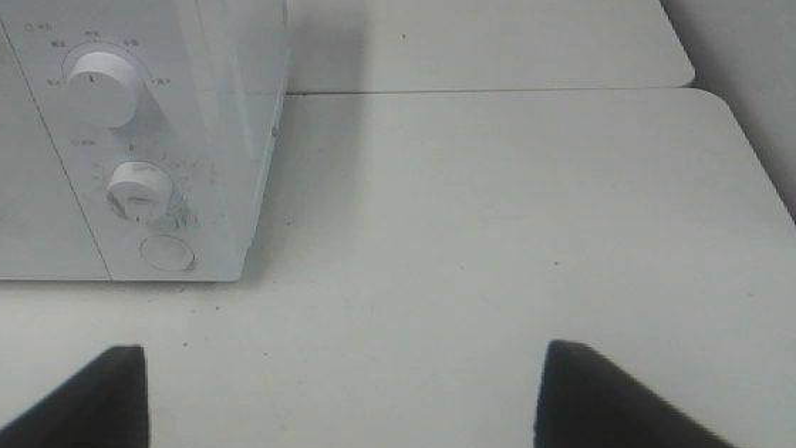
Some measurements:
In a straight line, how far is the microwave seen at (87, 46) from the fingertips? 30.3 centimetres
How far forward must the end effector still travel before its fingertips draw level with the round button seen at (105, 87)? 26.4 centimetres
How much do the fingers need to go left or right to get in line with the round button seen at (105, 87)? left: 11.5 centimetres
